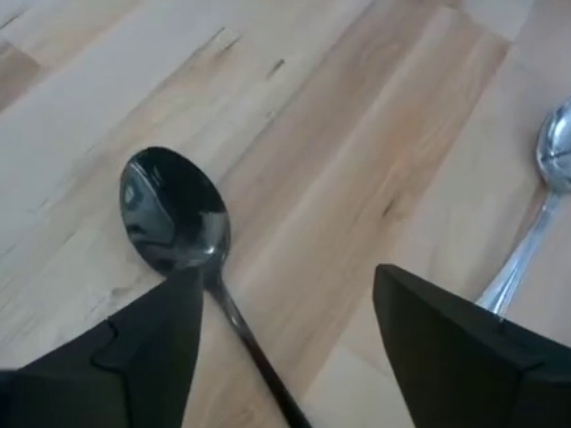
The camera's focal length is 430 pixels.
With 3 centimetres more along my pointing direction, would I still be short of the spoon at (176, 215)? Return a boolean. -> True
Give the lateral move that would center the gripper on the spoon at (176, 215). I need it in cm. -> Left by 4.0 centimetres
